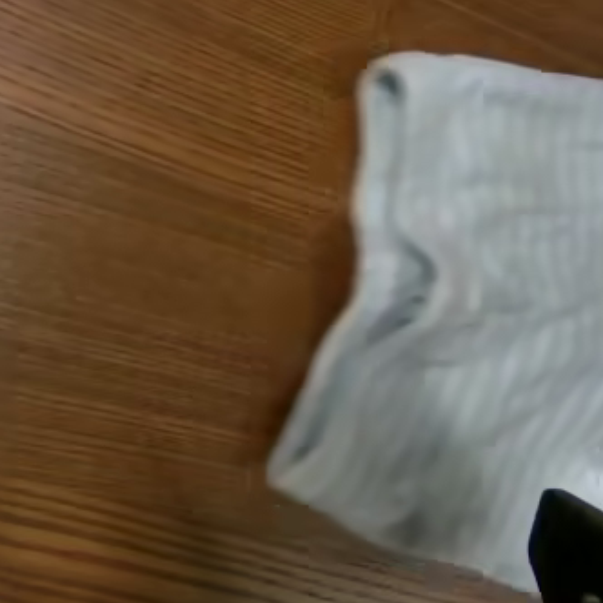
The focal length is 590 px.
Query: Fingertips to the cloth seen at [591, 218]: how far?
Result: roughly 23.0 cm
